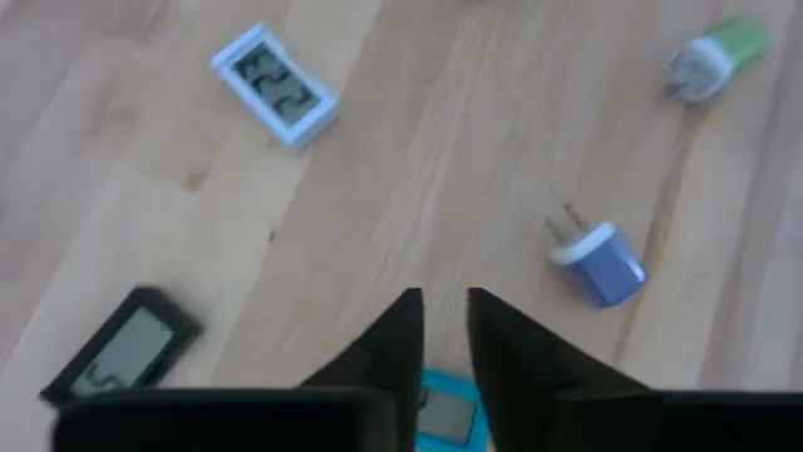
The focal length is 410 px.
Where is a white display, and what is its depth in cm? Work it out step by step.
Location: (272, 102)
Endpoints: (236, 40), (319, 131)
Size in pixels = √((319 - 236)² + (131 - 40)²) = 123 px
Actual size ≈ 6.4 cm
Distance from the camera = focal length · actual size / size in pixels = 410 · 6.4 / 123 = 21.3 cm
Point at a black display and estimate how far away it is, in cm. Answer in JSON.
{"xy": [119, 358], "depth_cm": 18.1}
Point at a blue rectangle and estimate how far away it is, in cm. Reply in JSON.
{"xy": [447, 408], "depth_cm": 18.9}
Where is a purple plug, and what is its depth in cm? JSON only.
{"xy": [600, 256], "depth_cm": 19.0}
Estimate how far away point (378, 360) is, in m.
0.07
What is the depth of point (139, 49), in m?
0.22
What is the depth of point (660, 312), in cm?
21.4
